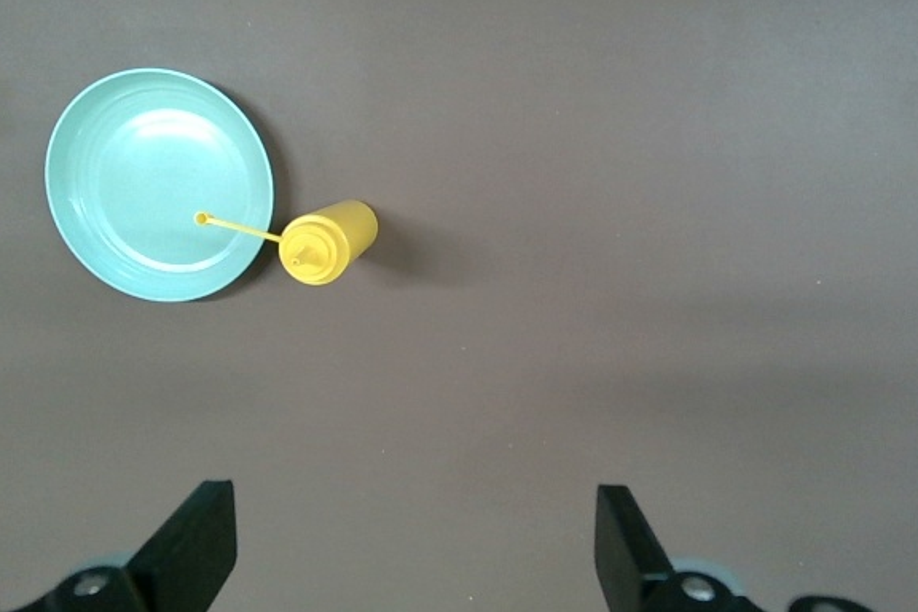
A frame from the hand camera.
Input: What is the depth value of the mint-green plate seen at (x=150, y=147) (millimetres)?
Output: It's 537 millimetres away.
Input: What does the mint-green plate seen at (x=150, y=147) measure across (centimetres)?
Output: 19.7 centimetres
